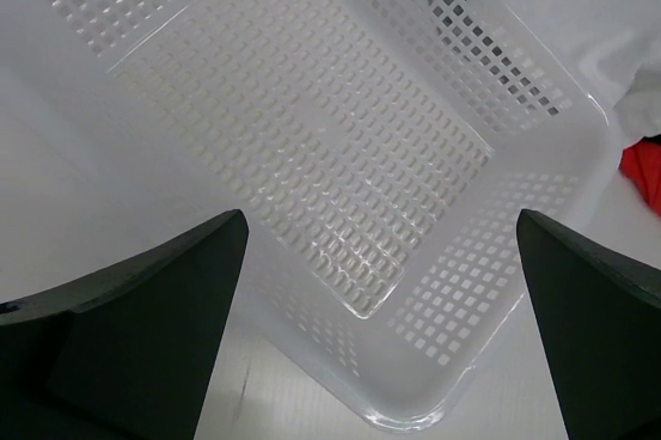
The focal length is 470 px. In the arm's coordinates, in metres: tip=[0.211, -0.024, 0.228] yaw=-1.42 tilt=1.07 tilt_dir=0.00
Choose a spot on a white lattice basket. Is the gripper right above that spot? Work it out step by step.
White lattice basket: at (277, 44)
Going straight down, the gripper lands at: (306, 231)
Gap right in the image: about -0.027 m
Gap up in the image: about 0.146 m
Image right, in the arm's axes = (cos(yaw), sin(yaw)) = (cos(-1.42), sin(-1.42)) = (0.150, -0.989)
Image up, in the arm's axes = (-sin(yaw), cos(yaw)) = (0.989, 0.150)
Move = gap right * image right + gap up * image up = -0.027 * (0.150, -0.989) + 0.146 * (0.989, 0.150) = (0.140, 0.049) m
Target = tip + move = (0.211, -0.024) + (0.140, 0.049) = (0.351, 0.025) m
Length of the move = sqrt(0.140^2 + 0.049^2) = 0.148 m
Lined up (within 0.02 m)? 0.148 >= 0.02, so no
